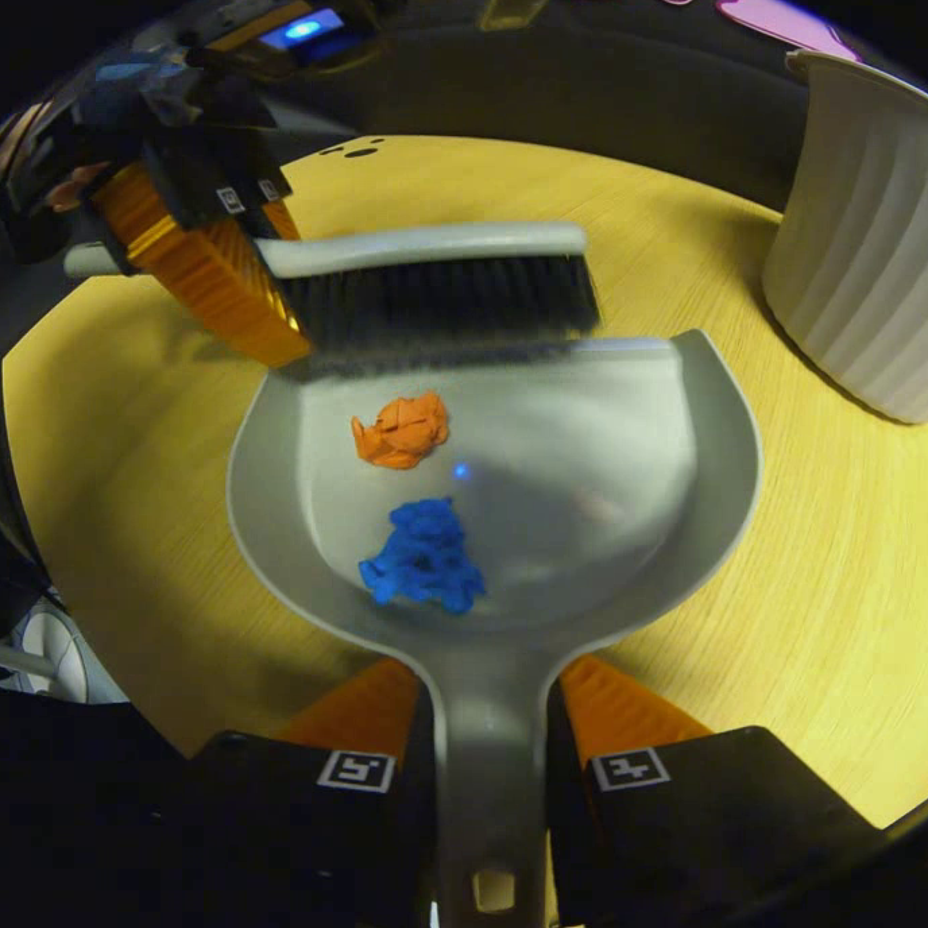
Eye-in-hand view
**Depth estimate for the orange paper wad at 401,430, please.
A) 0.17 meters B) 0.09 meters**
A

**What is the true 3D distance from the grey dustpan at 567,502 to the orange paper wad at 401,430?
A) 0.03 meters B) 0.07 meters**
B

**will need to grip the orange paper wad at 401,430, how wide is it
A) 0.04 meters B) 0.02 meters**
A

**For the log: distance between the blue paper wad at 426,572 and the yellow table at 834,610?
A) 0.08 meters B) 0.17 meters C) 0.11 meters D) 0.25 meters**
B

